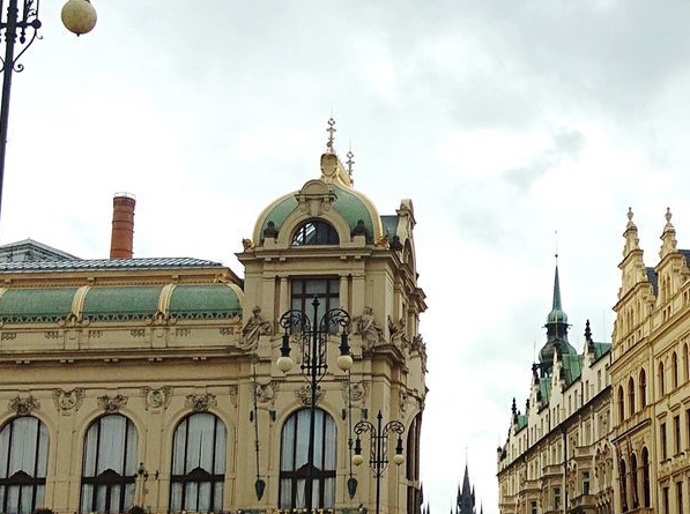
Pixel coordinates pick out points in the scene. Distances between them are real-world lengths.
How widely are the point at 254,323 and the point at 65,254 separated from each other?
17798 millimetres

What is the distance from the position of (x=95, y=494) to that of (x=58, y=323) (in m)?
7.33

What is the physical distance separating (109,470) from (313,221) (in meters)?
13.3

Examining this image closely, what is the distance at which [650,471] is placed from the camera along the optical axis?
66918 millimetres

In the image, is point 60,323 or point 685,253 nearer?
point 60,323

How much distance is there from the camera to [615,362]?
75396 millimetres

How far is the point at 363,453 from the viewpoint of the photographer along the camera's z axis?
51.4 m

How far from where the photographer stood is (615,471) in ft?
244

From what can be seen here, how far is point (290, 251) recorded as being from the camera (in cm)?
5544

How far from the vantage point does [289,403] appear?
53747 mm

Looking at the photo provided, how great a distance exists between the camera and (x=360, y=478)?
170 feet

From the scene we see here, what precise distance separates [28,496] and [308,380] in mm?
12703

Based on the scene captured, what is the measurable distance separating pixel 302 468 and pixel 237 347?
575cm

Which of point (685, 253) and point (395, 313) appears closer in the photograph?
point (395, 313)

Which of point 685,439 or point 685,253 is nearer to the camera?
point 685,439

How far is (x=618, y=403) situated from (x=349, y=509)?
28.4 meters

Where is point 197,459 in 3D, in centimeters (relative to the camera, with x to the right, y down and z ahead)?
(-604, 832, 5461)

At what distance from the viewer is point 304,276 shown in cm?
5542

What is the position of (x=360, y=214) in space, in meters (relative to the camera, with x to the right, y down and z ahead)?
(0.67, -1.79, 56.30)

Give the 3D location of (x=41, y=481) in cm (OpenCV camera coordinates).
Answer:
(-1248, 930, 5559)

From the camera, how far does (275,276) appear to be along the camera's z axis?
182 feet
